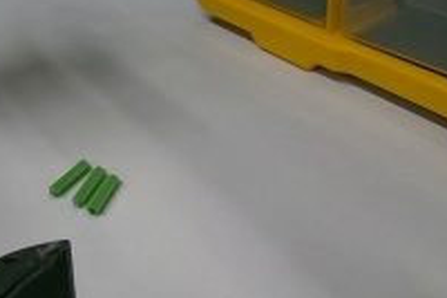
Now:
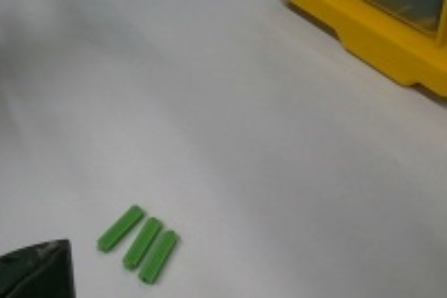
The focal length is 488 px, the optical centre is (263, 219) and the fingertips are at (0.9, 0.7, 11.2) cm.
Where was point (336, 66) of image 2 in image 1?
[253, 60]
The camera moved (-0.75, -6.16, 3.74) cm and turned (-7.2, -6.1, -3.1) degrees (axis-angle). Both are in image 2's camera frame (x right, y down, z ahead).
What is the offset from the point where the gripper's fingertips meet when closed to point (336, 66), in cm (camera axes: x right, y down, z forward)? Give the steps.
Same point in image 1: (253, 60)
Lens distortion: small
With the camera's turn undone = (253, 60) rotated by (7.2, 6.1, 3.1) degrees = (317, -11)
Parallax in y = -11 - 66 = -77 px
Pixels from centre = -11 - 219 = -230 px
Depth = (focal length · move down - pixels from centre · move ahead) / parallax = (488 · (-6.16) - (-230) · 3.74) / (-77) = (-3006.08 - (-860.2)) / (-77) = -2145.88 / (-77) = 27.9 cm
Right of the camera = (x - centre x) · depth / focal length = (336 - 263) · 27.9 / 488 = 4.2 cm
Down from the camera = (y - centre y) · depth / focal length = (66 - 219) · 27.9 / 488 = -8.7 cm
From the fingertips = (right, down, depth) - fingertips = (4.2, -8.7, 27.9) - (0.9, 0.7, 11.2) = (3.3, -9.4, 16.7) cm
Between the fingers? no
